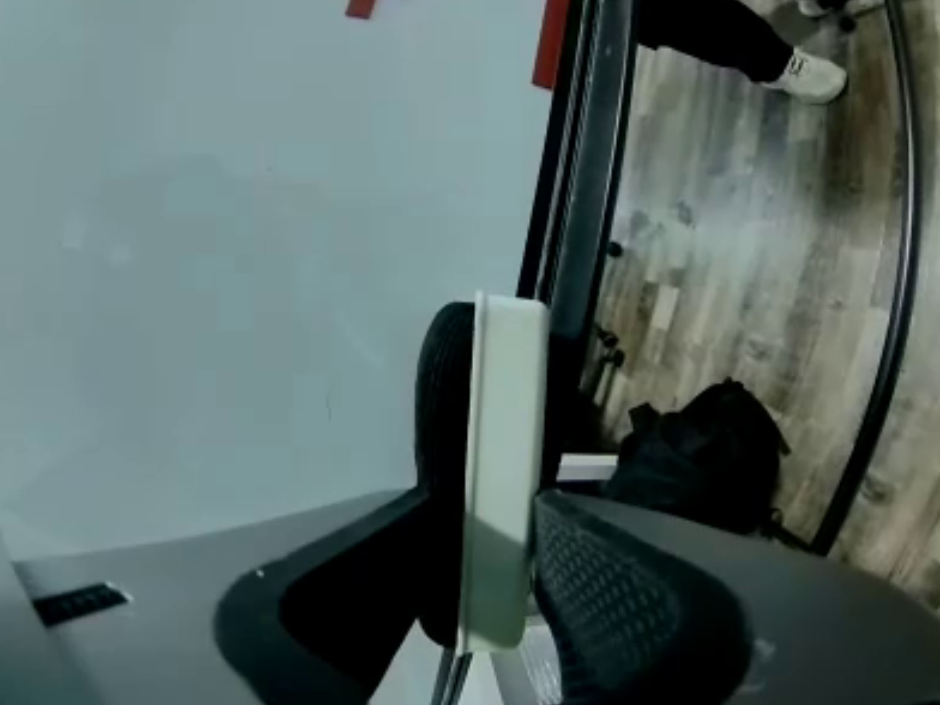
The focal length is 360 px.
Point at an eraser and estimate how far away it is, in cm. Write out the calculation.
Location: (492, 461)
Edges: (467, 473), (539, 476)
Apparent size = sqrt((539 - 467)^2 + (476 - 473)^2) = 72 px
True size ≈ 2.0 cm
Distance from the camera = focal length * true size / apparent size = 360 * 2.0 / 72 = 10.0 cm
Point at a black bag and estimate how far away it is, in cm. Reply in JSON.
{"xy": [701, 452], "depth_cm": 59.3}
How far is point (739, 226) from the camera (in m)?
0.830
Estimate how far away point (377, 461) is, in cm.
14.3
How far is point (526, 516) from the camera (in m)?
0.096
